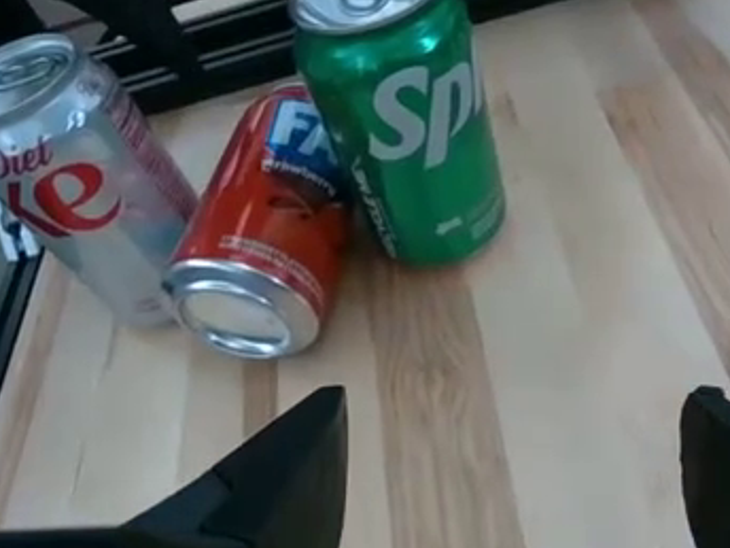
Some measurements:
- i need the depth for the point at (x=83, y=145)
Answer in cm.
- 27.1 centimetres
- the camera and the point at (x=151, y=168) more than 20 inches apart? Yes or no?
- no
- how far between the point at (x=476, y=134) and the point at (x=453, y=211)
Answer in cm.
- 3.4 centimetres
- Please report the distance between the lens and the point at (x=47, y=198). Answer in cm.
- 27.8 centimetres
